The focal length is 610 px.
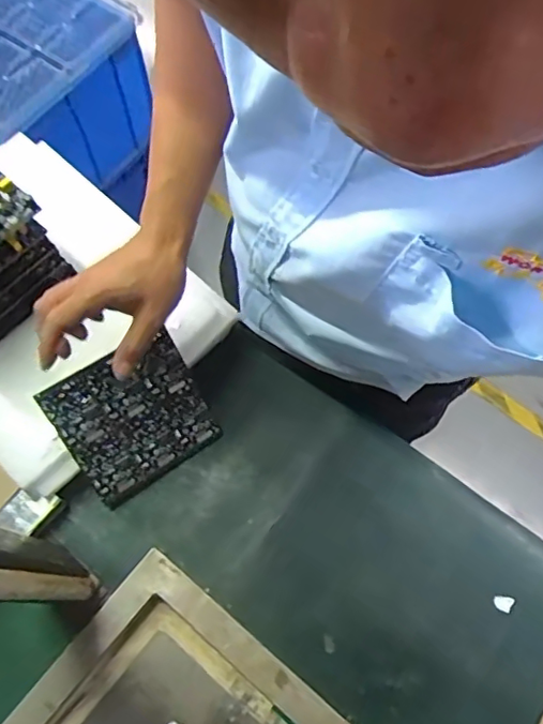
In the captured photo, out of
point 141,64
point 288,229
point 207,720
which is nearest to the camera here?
point 288,229

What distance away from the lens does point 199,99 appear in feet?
1.720

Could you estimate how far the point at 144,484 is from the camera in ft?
2.066

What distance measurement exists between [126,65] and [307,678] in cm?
117.7

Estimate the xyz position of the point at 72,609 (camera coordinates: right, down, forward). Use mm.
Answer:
(-189, 235, 584)

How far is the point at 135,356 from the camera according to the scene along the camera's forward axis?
0.534m

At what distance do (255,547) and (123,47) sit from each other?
1067 mm

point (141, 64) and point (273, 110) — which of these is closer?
point (273, 110)

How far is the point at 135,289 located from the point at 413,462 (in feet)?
1.119

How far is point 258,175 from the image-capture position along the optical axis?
44.4cm

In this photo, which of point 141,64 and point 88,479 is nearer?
point 88,479

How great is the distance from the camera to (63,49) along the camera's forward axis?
3.898 ft

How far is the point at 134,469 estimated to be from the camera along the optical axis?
62.2cm

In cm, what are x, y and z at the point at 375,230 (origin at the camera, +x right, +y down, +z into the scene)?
(5.7, -7.2, 33.9)

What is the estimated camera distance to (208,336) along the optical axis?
66.1cm

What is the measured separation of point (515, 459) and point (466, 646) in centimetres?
98.5

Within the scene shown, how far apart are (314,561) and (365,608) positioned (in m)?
0.066

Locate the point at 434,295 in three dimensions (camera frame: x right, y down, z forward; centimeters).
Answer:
(8.9, -3.7, 33.5)

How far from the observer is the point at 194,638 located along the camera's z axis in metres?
0.570

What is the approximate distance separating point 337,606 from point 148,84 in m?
1.164

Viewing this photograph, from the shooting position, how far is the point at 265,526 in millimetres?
626

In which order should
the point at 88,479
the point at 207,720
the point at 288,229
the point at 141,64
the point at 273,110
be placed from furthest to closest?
the point at 141,64 > the point at 88,479 > the point at 207,720 > the point at 288,229 > the point at 273,110

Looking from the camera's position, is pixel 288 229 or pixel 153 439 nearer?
pixel 288 229
